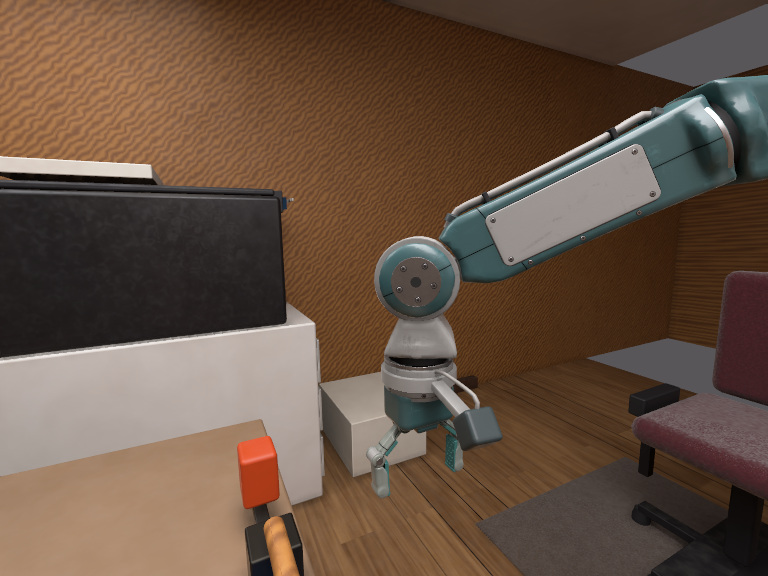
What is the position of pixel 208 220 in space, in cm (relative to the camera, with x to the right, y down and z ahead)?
(-68.0, -26.1, 144.8)

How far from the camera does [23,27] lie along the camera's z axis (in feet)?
5.378

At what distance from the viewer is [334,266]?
2410 mm

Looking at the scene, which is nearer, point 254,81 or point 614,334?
point 254,81

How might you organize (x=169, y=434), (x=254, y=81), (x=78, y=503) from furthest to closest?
(x=254, y=81), (x=169, y=434), (x=78, y=503)

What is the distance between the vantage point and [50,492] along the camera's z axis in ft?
2.504

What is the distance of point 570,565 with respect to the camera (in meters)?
1.402

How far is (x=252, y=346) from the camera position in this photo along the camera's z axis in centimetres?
156.2

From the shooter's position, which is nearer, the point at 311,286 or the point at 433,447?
the point at 433,447

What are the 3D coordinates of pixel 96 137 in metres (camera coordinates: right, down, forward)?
(-1.383, -0.724, 1.798)

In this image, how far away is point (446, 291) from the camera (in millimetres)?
300

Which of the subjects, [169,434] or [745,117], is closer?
[745,117]

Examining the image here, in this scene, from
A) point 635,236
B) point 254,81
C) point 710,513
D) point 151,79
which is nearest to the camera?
point 710,513

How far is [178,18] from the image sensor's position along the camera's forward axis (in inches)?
74.03

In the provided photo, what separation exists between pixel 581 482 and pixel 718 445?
2.757ft

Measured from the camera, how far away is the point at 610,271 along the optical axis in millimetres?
3668

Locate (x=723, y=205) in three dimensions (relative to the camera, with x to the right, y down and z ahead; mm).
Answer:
(3400, -826, 3743)

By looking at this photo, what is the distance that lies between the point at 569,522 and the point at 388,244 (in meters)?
1.790

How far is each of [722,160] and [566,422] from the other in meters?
2.585

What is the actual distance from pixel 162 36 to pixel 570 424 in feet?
10.509

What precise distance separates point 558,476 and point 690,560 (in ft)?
2.055

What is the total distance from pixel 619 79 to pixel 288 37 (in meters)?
2.985

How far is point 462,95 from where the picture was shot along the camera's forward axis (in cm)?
266.9
